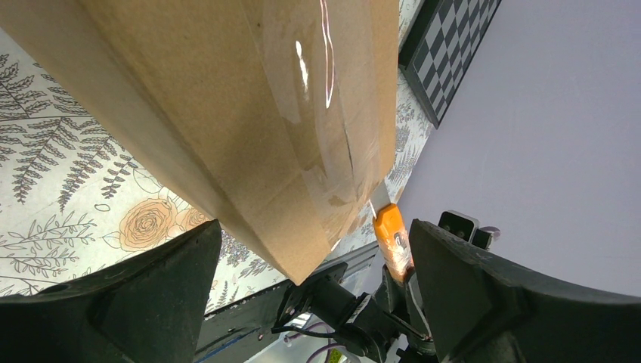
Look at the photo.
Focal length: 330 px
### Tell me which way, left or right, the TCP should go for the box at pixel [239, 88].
left

